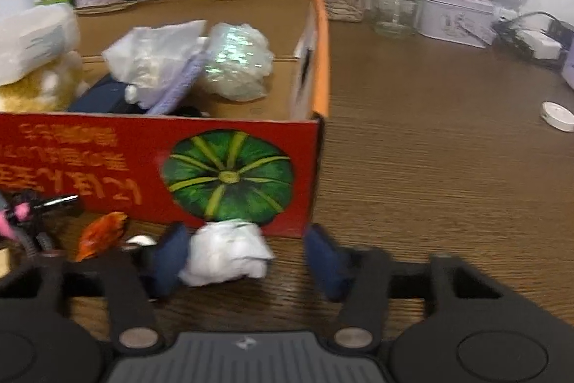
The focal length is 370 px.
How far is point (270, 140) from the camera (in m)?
0.145
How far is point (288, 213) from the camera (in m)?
0.169
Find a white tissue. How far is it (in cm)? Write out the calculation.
Pixel: (229, 249)
Opposite edges: (221, 221), (228, 280)
Size in the image = √((228 - 221)² + (280 - 221)²) = 59 px
Real size ≈ 2.7 cm
Distance = focal length × real size / size in the image = 370 × 2.7 / 59 = 16.9 cm
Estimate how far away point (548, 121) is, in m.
0.259
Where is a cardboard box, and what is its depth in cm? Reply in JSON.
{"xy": [248, 161], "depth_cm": 15.3}
